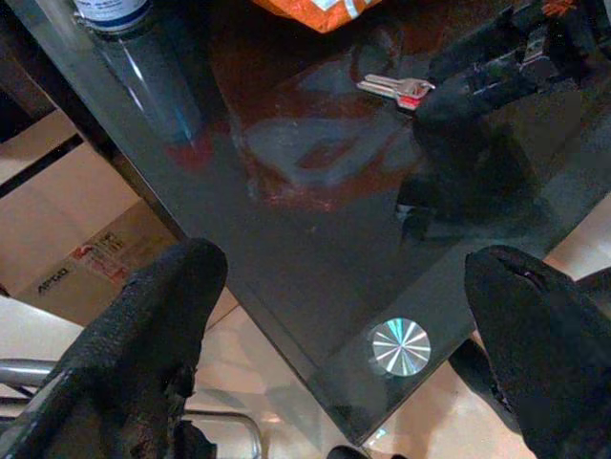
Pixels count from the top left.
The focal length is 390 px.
> How far away from the viewer does the surface at (437, 31) sit in inches?
11.8
> How far away from the viewer does the surface at (278, 436) sit in inches?
28.9
> How far away from the viewer does the surface at (278, 337) sit in inches?
8.2
